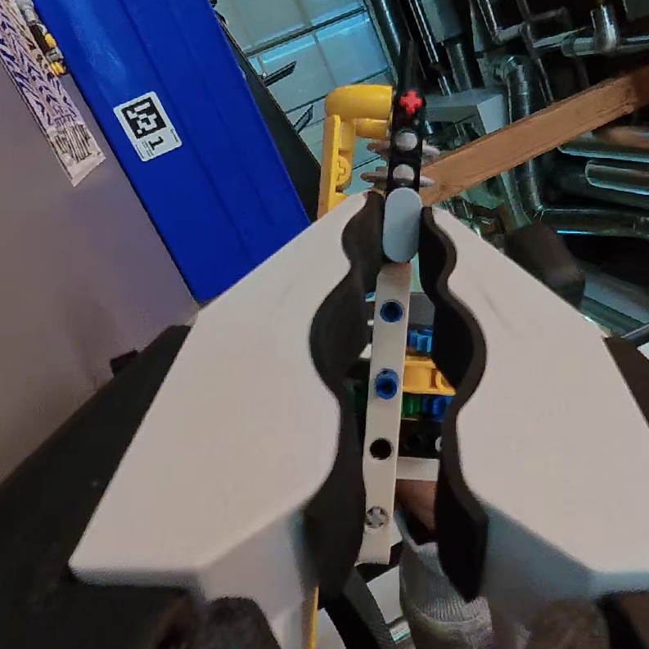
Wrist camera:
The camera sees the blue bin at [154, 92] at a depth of 0.46 metres.
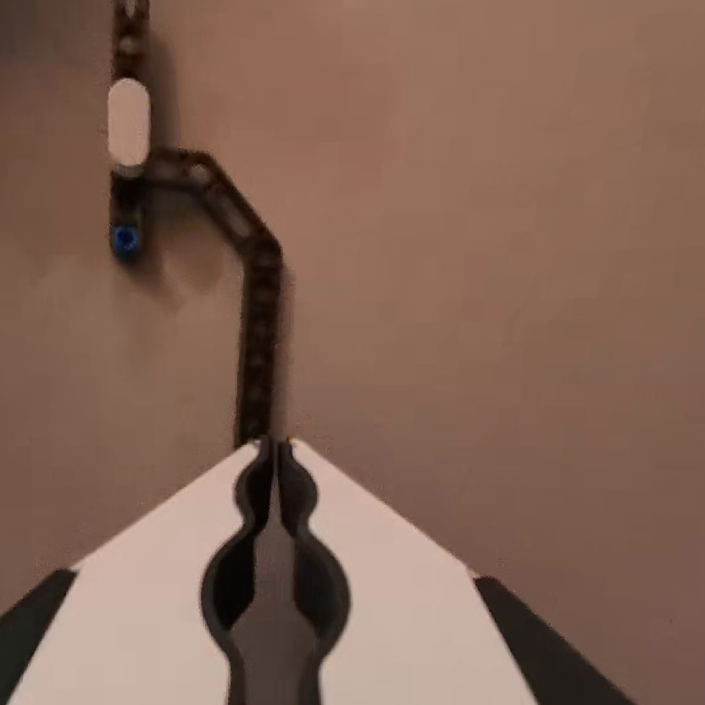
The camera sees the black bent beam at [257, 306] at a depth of 0.17 metres.
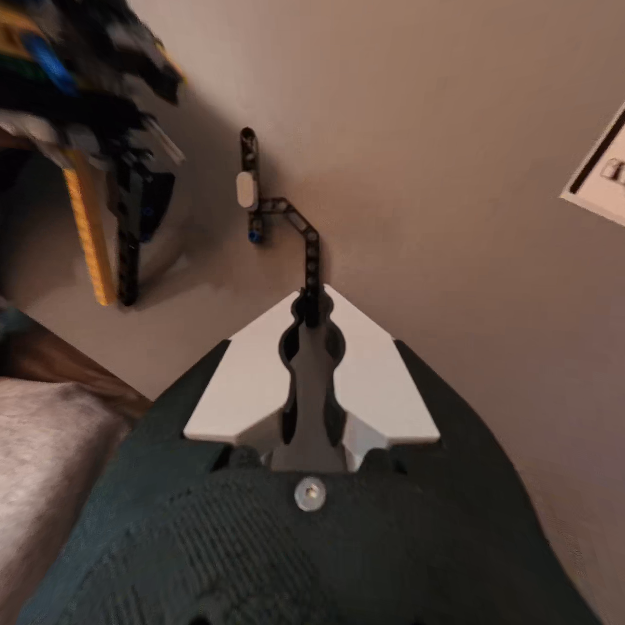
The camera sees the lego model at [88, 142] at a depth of 0.09 metres.
